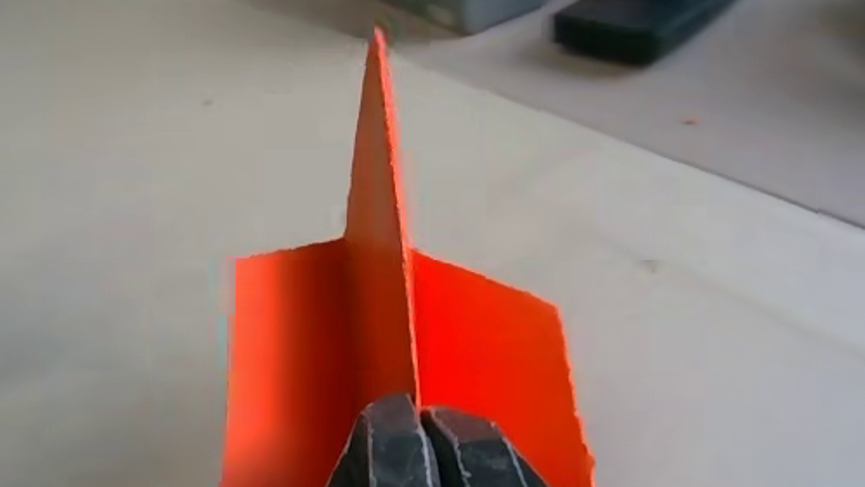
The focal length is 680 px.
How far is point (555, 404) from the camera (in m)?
0.14
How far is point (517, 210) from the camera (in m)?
0.25
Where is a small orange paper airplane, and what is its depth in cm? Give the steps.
Location: (349, 321)
Opposite edges: (230, 351), (570, 378)
Span in pixels = √((570 - 230)² + (378 - 351)²) = 341 px
Real span ≈ 7.2 cm
Distance from the camera = focal length · real span / span in pixels = 680 · 7.2 / 341 = 14.4 cm
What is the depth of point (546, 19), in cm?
36.3
